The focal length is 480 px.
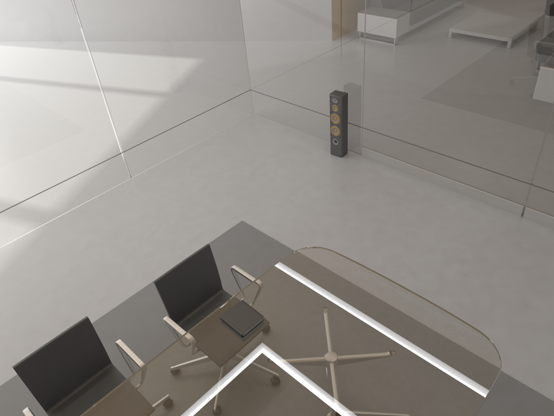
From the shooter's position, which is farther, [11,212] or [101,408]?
[11,212]

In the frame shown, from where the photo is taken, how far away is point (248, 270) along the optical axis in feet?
13.0

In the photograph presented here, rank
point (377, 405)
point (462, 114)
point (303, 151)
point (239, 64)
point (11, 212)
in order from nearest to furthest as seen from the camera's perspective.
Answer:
point (377, 405) < point (462, 114) < point (11, 212) < point (303, 151) < point (239, 64)

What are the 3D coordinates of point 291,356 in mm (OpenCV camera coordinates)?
(75, 748, 2417)

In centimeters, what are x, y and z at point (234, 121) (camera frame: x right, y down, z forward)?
(-53, -108, 603)

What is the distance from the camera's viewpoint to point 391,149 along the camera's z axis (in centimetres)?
485

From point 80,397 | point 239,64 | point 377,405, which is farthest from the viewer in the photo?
point 239,64

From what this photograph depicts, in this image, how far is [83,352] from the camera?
266 centimetres

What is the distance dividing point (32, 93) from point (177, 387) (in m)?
3.08

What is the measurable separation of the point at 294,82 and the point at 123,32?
1.87 metres

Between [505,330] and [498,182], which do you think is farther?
[498,182]

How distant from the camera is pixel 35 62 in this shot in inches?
161

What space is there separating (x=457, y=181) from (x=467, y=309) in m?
1.45

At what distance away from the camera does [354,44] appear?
4.55 metres

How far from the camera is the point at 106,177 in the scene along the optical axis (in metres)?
5.00

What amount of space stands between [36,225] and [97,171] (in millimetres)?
775

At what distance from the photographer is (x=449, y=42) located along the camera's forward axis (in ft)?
12.7

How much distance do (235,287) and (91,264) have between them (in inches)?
52.7

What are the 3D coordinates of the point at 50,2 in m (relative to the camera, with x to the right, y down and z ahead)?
(-1.89, -1.71, 3.99)

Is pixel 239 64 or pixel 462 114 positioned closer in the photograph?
pixel 462 114

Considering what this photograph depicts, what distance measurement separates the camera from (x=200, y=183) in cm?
503

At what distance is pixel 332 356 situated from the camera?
2398 mm

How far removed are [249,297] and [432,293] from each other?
1.57m
